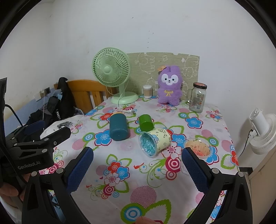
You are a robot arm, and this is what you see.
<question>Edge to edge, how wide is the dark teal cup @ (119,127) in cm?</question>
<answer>6.4 cm.</answer>
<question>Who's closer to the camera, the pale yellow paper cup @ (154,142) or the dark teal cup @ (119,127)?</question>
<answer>The pale yellow paper cup.</answer>
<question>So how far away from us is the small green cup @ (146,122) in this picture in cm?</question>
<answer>36.8 cm.</answer>
